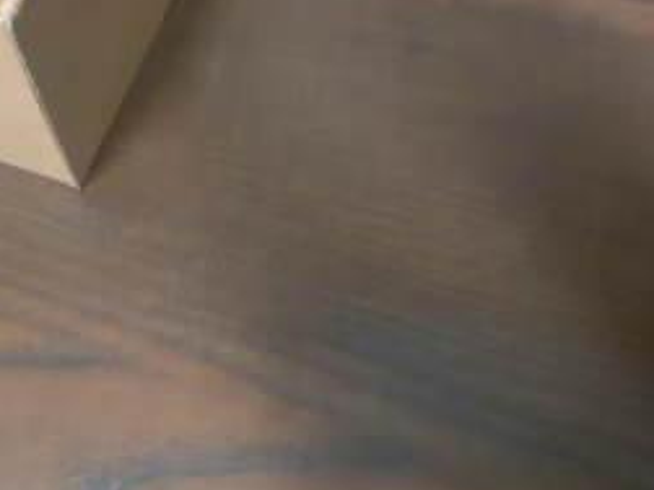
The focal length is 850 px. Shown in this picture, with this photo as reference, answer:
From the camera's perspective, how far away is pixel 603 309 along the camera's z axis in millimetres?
309

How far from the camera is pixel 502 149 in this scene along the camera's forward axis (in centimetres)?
33.3

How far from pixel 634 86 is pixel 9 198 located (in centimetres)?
23.9

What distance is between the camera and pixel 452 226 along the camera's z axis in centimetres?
31.8

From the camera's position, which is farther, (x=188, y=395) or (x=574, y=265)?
(x=574, y=265)

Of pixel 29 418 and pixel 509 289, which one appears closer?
pixel 29 418

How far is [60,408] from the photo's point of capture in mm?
279

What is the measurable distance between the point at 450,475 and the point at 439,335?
0.05 metres

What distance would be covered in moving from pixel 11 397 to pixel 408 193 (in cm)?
16.2

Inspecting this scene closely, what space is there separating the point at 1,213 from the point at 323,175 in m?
0.12

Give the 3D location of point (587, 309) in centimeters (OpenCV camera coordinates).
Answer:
(8.6, 2.3, 30.8)

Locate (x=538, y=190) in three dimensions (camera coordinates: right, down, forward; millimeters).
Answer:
(74, -19, 326)

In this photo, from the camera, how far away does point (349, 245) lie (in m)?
0.31

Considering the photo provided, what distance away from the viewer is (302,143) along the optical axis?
328 millimetres

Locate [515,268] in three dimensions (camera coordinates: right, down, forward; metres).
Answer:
(0.064, 0.009, 0.313)

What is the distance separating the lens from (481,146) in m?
0.33

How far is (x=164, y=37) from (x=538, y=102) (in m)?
0.15

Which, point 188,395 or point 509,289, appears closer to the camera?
point 188,395

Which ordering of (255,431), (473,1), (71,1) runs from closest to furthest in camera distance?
1. (71,1)
2. (255,431)
3. (473,1)

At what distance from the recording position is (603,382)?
0.978 ft

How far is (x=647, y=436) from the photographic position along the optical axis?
0.29m

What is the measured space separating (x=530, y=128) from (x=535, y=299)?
6.8cm

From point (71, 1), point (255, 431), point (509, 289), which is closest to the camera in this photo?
point (71, 1)
